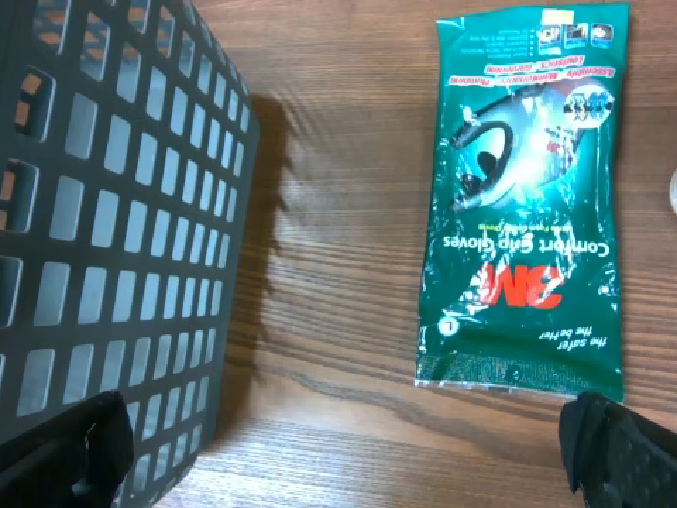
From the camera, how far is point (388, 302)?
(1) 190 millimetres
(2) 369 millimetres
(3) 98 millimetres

2

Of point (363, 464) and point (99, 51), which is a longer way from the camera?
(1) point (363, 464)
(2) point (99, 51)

1

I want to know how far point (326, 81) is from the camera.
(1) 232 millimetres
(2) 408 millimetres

2

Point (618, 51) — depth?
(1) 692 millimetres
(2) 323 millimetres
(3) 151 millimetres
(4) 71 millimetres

2

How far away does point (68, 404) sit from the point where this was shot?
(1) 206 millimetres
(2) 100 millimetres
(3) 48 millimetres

1

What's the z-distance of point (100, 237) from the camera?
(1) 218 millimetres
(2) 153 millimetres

1

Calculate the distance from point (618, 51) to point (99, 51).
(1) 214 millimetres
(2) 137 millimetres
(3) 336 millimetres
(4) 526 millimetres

3

